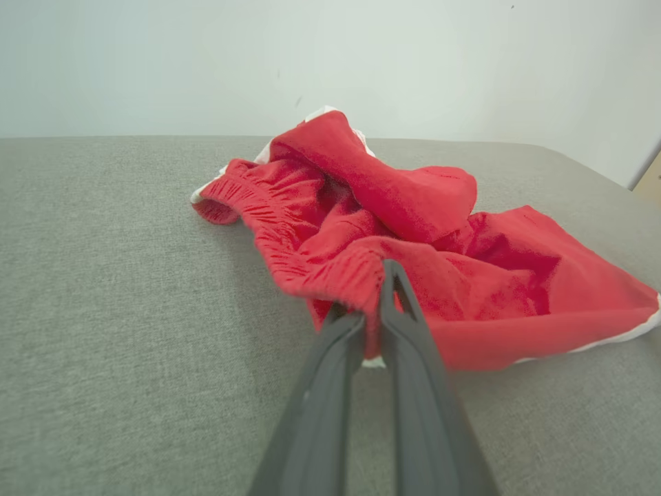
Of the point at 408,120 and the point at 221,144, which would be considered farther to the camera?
the point at 408,120

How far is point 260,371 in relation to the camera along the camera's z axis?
6.17 inches

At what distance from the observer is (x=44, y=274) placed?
0.180 m

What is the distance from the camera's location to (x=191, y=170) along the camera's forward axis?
0.282 m

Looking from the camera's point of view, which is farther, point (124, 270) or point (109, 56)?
point (109, 56)

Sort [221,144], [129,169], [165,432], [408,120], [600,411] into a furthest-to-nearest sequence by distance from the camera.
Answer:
[408,120] → [221,144] → [129,169] → [600,411] → [165,432]

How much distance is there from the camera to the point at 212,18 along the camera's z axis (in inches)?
17.03

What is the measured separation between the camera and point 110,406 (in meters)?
0.140

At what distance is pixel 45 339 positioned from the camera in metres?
0.155

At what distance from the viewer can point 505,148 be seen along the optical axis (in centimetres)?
50.0

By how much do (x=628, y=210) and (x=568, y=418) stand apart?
14.62 inches

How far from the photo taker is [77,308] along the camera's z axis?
168 millimetres

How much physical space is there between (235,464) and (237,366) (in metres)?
0.039

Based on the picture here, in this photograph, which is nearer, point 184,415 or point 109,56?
point 184,415

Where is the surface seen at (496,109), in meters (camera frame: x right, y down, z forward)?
(0.358, -0.300, 0.678)

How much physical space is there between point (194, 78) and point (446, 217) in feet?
1.414

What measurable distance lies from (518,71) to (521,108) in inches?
3.51

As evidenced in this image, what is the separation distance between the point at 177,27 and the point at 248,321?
0.431m

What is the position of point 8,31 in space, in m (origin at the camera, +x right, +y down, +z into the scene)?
(-0.358, -0.240, 0.375)

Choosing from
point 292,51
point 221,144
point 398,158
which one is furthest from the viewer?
point 292,51

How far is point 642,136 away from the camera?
94.7 centimetres

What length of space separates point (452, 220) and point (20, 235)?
0.249 meters

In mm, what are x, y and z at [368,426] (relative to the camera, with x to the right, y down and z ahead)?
(17, 78, 146)
